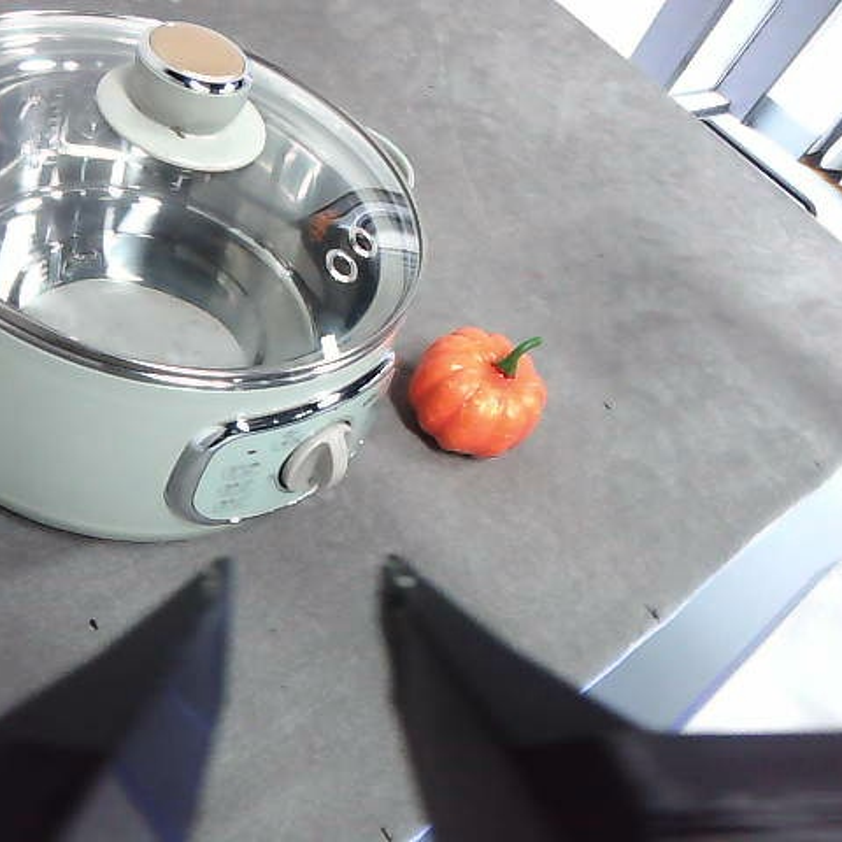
If I tell someone standing where the camera is to look right of the knob at pixel (316, 465) to find the green stem at pixel (507, 367), is that correct advice?
Yes.
If the lid at pixel (51, 197) got shoved toward the knob at pixel (316, 465), would it move to the right from the camera's view?
Yes.
If you cropped rows off the bottom of the photo one at a time, which of the lid at pixel (51, 197) or the green stem at pixel (507, 367) would disappear first?
The green stem.
If the camera were rotated 180 degrees about its viewing axis, would the pumpkin at pixel (476, 390) appear to the right of the gripper?
No.
